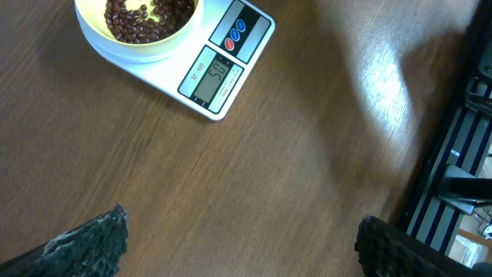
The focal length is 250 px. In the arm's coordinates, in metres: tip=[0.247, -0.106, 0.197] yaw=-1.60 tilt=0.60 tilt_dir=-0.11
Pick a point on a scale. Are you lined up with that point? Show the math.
Scale: pixel (201, 75)
Spot straight below the gripper: (235, 191)
Error right in the image ≈ -0.044 m
Error up in the image ≈ 0.136 m
Image right, in the arm's axes = (cos(yaw), sin(yaw)) = (cos(-1.60), sin(-1.60)) = (-0.029, -1.000)
Image up, in the arm's axes = (-sin(yaw), cos(yaw)) = (1.000, -0.029)
Move = error right × image right + error up × image up = -0.044 × (-0.029, -1.000) + 0.136 × (1.000, -0.029) = (0.137, 0.040) m
Target = tip + move = (0.247, -0.106) + (0.137, 0.040) = (0.384, -0.066) m
Length of the move = √(0.137² + 0.040²) = 0.143 m
Lined up (within 0.02 m)? 0.143 ≥ 0.02, so no
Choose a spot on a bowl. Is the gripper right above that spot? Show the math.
Bowl: pixel (154, 51)
Spot straight below the gripper: (235, 191)
Error right in the image ≈ -0.088 m
Error up in the image ≈ 0.147 m
Image right, in the arm's axes = (cos(yaw), sin(yaw)) = (cos(-1.60), sin(-1.60)) = (-0.029, -1.000)
Image up, in the arm's axes = (-sin(yaw), cos(yaw)) = (1.000, -0.029)
Move = error right × image right + error up × image up = -0.088 × (-0.029, -1.000) + 0.147 × (1.000, -0.029) = (0.150, 0.084) m
Target = tip + move = (0.247, -0.106) + (0.150, 0.084) = (0.397, -0.022) m
Length of the move = √(0.150² + 0.084²) = 0.172 m
Lined up (within 0.02 m)? 0.172 ≥ 0.02, so no
